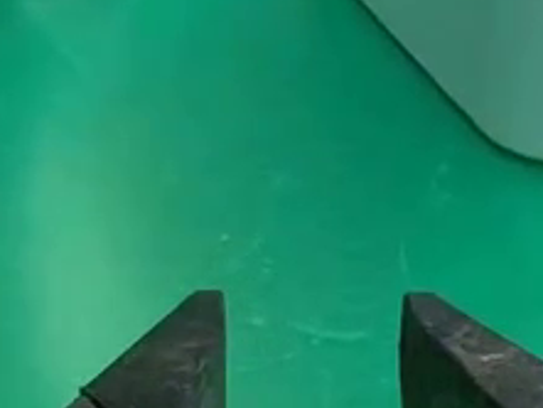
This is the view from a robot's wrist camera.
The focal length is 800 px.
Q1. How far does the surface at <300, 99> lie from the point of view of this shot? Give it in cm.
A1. 41.4 centimetres

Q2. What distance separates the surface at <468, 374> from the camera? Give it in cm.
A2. 8.3 centimetres

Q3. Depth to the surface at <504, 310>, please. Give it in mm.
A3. 329 millimetres

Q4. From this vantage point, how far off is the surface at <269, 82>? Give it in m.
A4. 0.424 metres

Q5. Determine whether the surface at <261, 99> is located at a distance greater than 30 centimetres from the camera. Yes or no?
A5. yes

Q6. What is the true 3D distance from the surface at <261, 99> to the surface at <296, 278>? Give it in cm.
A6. 11.1 centimetres

